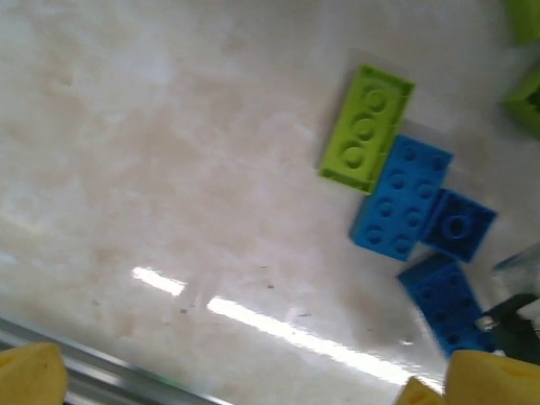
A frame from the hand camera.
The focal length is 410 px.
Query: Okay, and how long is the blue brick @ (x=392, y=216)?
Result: 6.2 centimeters
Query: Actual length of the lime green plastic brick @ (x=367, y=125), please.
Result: 6.3 centimeters
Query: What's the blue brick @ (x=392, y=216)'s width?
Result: 3.2 centimeters
